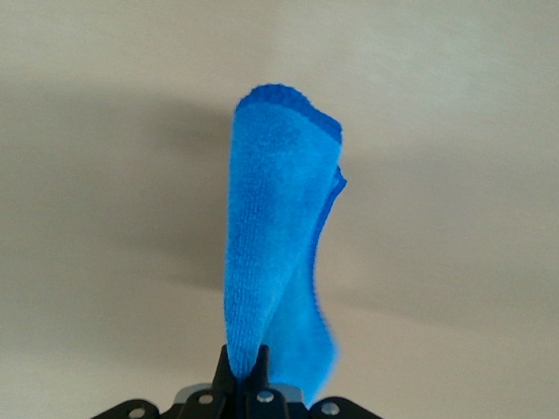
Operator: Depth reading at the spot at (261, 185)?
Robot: 146 mm
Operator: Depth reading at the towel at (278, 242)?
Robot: 144 mm
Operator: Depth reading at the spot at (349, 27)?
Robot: 293 mm
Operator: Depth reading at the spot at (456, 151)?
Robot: 313 mm
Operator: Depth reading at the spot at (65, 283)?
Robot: 372 mm
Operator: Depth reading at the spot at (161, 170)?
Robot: 335 mm
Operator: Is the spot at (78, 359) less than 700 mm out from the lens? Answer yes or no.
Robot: Yes
